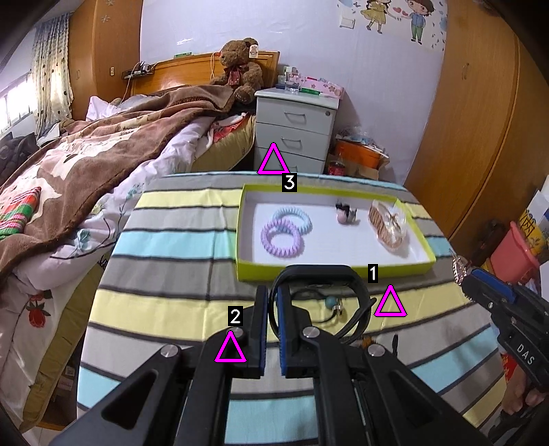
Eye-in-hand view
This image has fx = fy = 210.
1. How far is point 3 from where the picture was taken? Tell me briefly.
42.3 in or so.
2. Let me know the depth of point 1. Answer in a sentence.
The depth is 8.9 in.
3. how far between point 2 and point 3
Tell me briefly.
43.5 in
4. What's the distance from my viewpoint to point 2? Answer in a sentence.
It's 2.8 in away.
